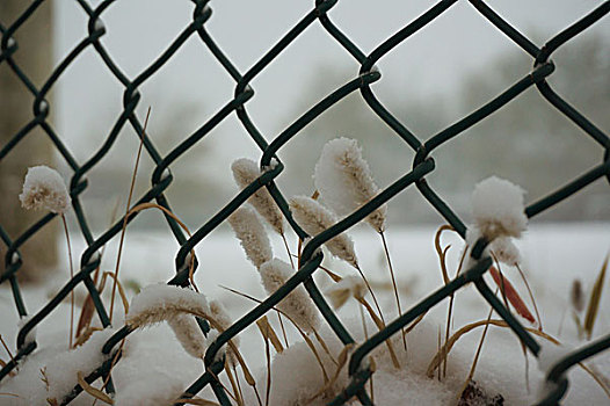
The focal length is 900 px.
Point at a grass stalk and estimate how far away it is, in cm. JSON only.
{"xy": [126, 211], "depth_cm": 52.9}
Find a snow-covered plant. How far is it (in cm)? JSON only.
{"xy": [350, 190], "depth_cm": 43.6}
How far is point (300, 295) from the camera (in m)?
0.453
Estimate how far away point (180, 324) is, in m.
0.466
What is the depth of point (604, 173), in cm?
37.5
